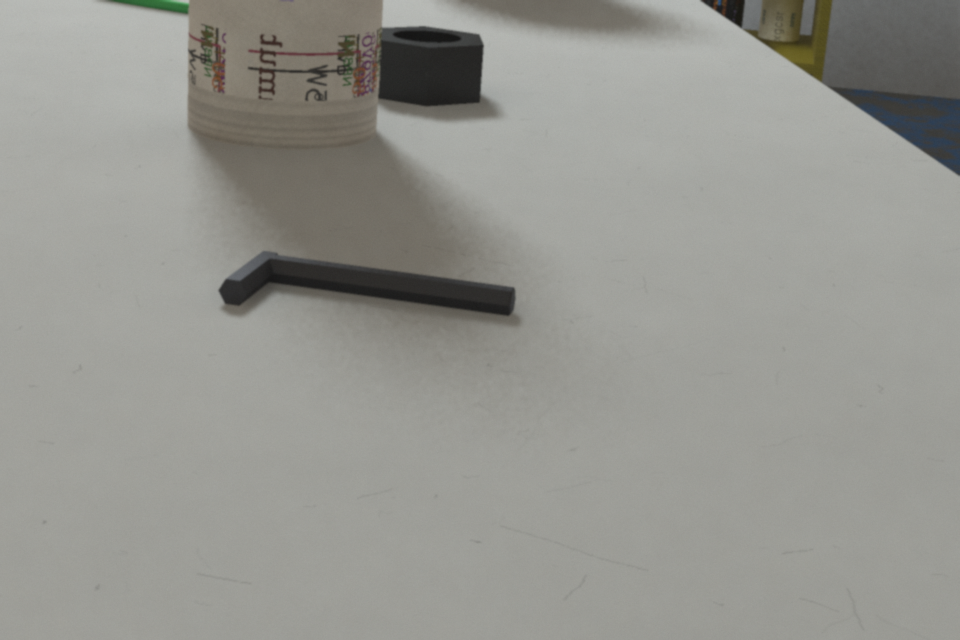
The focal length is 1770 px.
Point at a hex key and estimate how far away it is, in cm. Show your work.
Pixel: (365, 284)
Endpoints: (227, 277), (514, 288)
Size in pixels = √((514 − 227)² + (288 − 277)²) = 287 px
Real size ≈ 6.4 cm
Depth = focal length × real size ÷ size in pixels = 1770 × 6.4 ÷ 287 = 39.5 cm
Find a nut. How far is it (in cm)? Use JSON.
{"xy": [430, 66], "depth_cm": 60.2}
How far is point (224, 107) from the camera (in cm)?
53.2
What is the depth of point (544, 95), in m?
0.64
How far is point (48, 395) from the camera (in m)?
0.33
